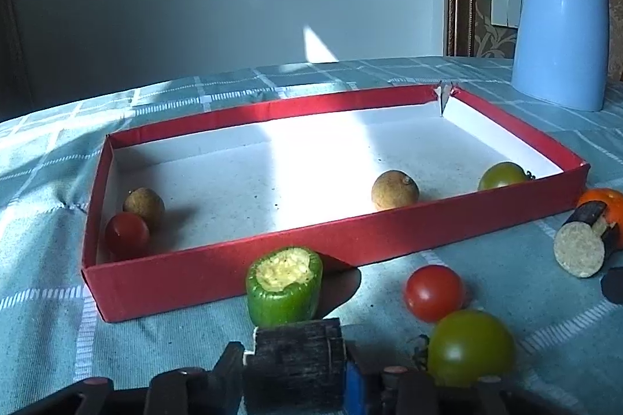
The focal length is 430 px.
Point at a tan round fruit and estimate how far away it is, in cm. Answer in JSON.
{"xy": [393, 189], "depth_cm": 25.4}
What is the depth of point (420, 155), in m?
0.333
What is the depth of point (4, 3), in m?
0.923
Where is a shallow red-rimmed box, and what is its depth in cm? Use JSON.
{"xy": [249, 182], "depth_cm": 30.1}
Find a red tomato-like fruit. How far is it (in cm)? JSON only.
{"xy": [435, 291], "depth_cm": 17.9}
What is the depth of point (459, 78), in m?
0.569
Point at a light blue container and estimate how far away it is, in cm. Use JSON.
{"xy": [563, 30], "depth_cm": 44.1}
